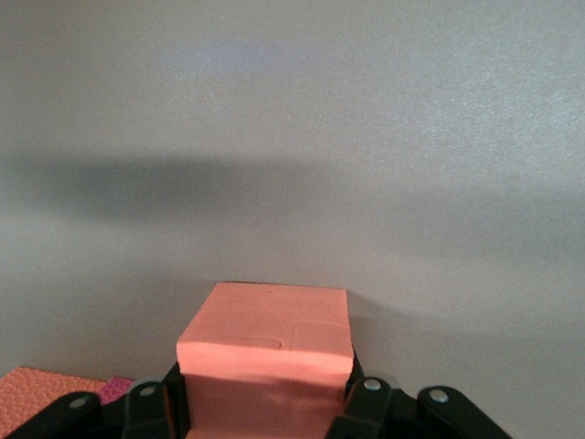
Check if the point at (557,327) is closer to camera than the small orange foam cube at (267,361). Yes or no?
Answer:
No
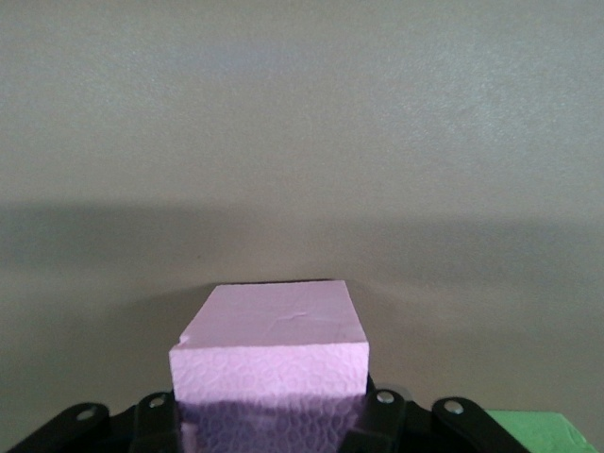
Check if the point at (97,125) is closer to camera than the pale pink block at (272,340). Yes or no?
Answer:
No
